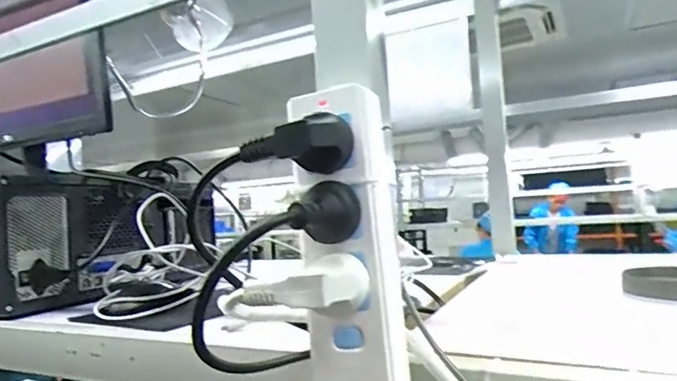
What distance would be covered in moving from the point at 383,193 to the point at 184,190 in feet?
2.340

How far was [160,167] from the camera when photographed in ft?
2.801

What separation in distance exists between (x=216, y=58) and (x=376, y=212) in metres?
1.282

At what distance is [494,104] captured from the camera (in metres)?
0.985

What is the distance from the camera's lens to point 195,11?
4.067 feet

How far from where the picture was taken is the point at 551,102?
0.961 metres

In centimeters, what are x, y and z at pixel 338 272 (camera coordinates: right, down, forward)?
(0.0, 4.6, 27.1)

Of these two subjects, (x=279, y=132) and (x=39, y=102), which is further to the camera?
(x=39, y=102)

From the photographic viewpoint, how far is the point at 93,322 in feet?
1.920

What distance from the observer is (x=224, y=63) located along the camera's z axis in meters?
1.486

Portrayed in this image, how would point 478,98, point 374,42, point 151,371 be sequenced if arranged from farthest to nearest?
point 478,98 > point 151,371 > point 374,42

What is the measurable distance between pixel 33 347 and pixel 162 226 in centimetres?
33.1

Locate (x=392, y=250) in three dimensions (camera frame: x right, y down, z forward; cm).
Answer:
(3.4, 3.8, 30.4)

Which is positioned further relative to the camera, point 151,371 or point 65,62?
point 65,62

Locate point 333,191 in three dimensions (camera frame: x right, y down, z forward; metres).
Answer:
(-0.003, 0.001, 0.293)

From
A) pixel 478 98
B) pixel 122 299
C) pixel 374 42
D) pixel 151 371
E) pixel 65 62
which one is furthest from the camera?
pixel 478 98

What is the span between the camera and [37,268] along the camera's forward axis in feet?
2.206

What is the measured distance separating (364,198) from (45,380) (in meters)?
2.294

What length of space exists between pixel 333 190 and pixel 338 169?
0.013 meters

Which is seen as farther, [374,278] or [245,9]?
[245,9]

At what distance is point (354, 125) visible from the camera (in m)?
0.291

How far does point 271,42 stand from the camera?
150.7cm

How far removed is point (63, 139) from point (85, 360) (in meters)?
0.490
